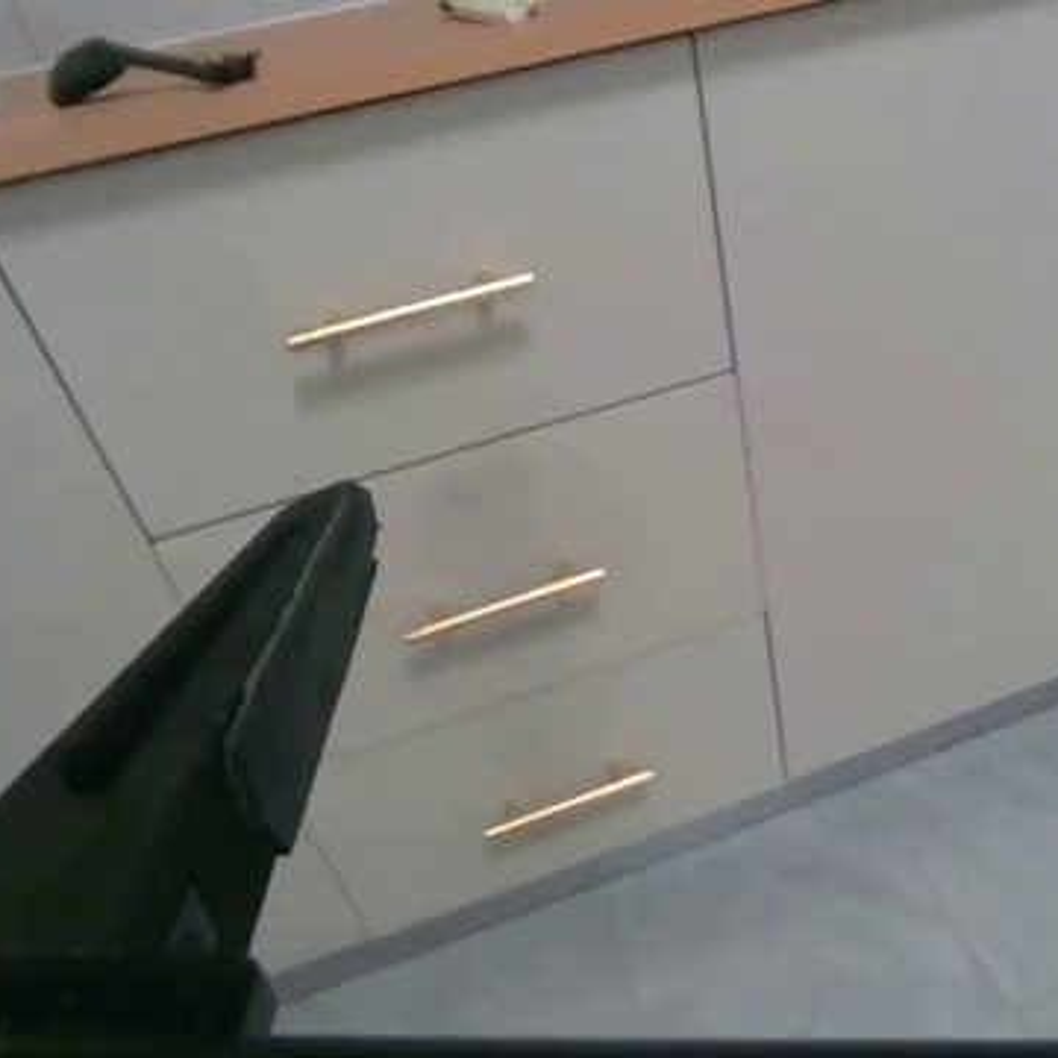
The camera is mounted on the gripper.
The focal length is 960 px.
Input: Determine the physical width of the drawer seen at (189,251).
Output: 22.6 centimeters, roughly.
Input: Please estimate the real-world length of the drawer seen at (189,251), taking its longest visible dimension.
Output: It's 41.4 centimeters long.
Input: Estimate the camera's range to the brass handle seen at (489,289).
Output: The camera is 60.4 centimeters from the brass handle seen at (489,289).
